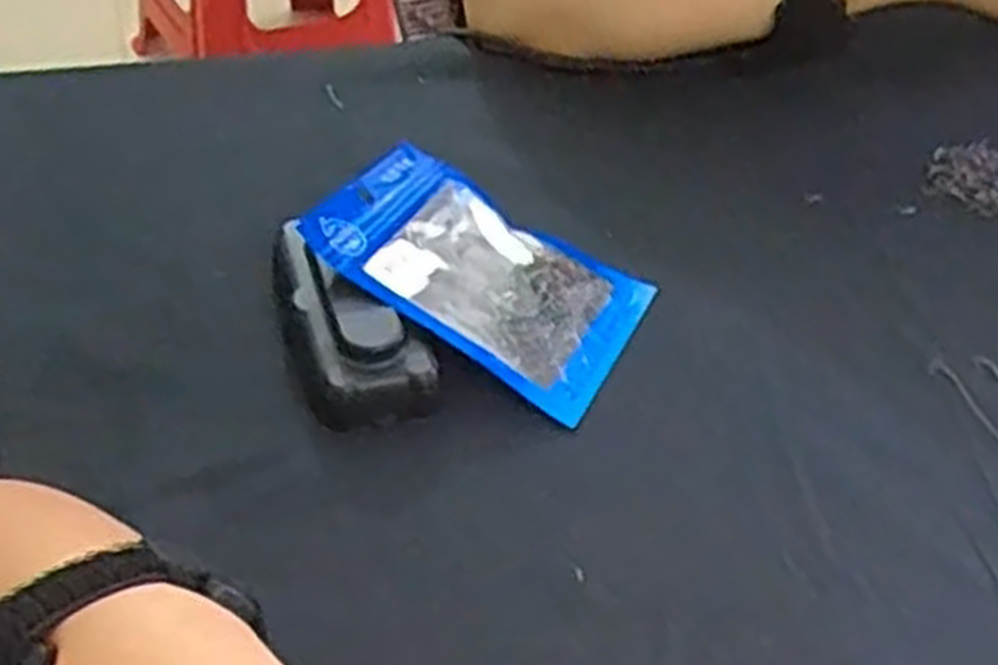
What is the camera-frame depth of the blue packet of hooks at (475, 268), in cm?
47.4
